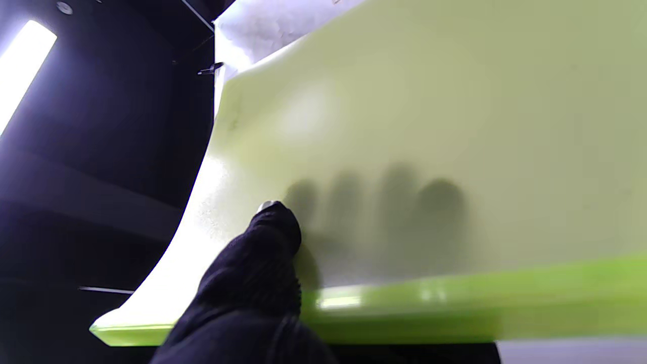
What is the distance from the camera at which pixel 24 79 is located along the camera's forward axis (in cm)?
143.4

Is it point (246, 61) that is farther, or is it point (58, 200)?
point (58, 200)

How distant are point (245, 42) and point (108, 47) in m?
2.148

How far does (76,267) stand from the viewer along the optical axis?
172.3 centimetres

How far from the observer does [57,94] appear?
188.4cm

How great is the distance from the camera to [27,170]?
1.548 m

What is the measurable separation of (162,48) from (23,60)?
162.6cm

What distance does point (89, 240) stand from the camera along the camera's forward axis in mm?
1822

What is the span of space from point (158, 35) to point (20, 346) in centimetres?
281.9

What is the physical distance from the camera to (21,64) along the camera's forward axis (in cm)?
143.1

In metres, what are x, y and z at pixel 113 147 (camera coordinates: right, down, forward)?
(-1.623, -0.366, 2.181)

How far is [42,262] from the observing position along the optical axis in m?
1.568

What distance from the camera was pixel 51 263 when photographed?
1606mm

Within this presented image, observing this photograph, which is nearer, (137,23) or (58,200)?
(58,200)

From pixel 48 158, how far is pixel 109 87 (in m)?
0.815

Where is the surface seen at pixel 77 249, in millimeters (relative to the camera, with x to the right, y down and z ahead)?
(-1541, 359, 1749)

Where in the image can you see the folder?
(429,126)

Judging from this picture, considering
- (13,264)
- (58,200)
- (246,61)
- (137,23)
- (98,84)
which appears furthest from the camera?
(137,23)
